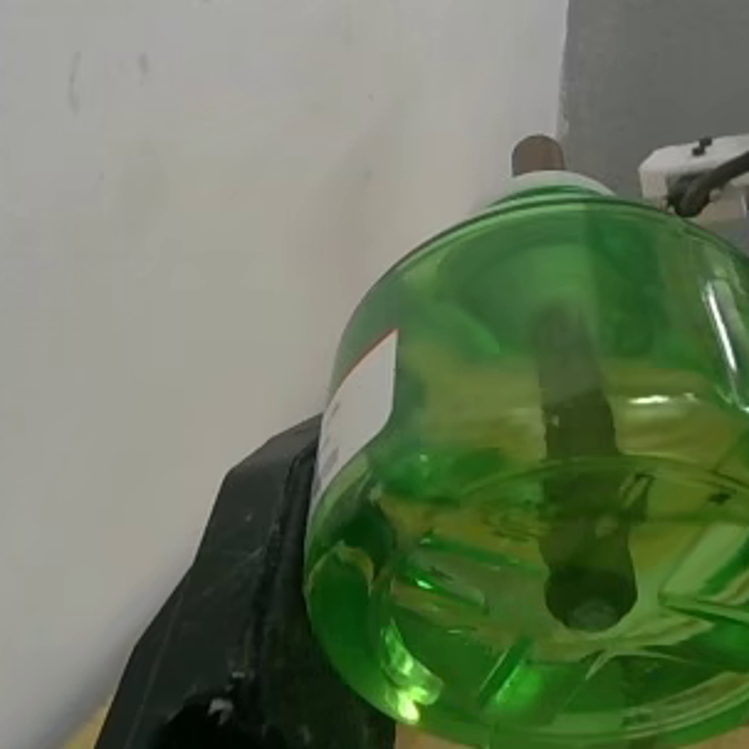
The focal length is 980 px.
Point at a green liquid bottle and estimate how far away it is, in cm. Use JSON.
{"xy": [594, 525], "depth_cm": 7.2}
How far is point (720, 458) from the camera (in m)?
0.069
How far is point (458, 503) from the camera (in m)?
0.070
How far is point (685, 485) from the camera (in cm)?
7.0
